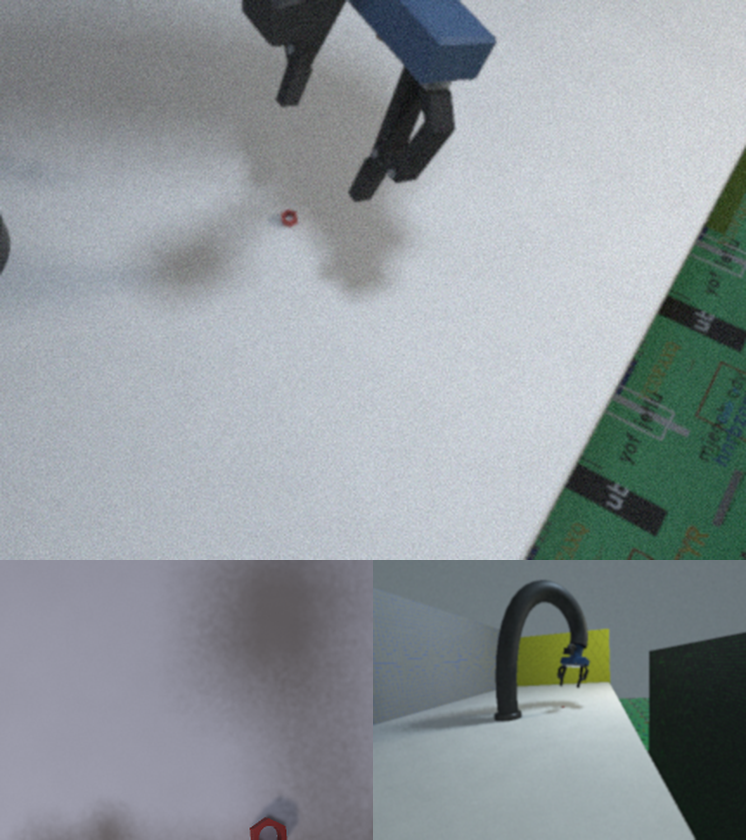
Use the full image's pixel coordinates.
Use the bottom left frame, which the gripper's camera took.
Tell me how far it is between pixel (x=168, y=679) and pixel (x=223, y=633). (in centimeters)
~2.1 cm
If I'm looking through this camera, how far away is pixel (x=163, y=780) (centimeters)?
~19.1 cm
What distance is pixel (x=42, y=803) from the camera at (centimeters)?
~18.6 cm
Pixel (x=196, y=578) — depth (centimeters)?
~19.9 cm
